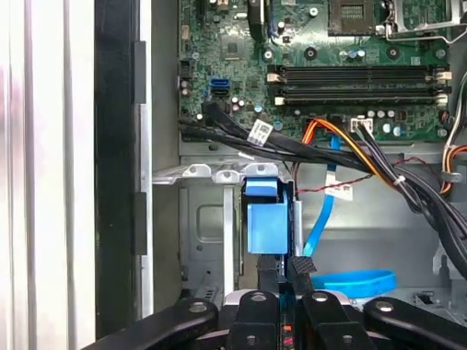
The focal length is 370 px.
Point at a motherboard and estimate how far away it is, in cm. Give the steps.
Pixel: (291, 11)
Opposite edges: (180, 24), (429, 24)
Apparent span = 429 - 180 = 249 px
Actual span: about 22.2 cm
Depth = focal length * actual span / apparent span = 370 * 22.2 / 249 = 33.0 cm
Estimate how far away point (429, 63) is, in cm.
33.2
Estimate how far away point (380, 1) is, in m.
0.33
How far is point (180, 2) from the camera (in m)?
0.34
